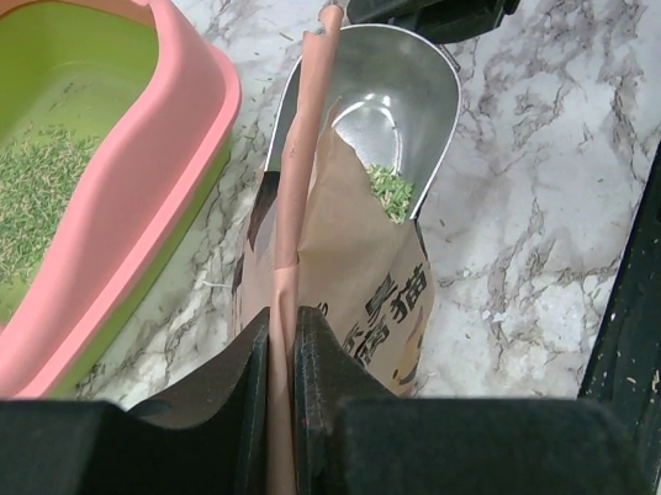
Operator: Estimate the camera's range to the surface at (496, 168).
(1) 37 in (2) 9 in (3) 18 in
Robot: (3)
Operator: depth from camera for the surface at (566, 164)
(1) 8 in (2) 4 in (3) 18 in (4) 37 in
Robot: (3)
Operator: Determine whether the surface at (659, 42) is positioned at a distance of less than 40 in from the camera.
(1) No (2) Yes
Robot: (2)
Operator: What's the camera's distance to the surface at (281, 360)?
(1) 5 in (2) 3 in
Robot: (1)
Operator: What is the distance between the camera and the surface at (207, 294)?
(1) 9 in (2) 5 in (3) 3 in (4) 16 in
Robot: (4)
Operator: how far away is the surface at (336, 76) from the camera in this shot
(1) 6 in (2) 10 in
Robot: (2)
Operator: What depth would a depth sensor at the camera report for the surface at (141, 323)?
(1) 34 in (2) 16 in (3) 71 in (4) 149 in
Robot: (2)
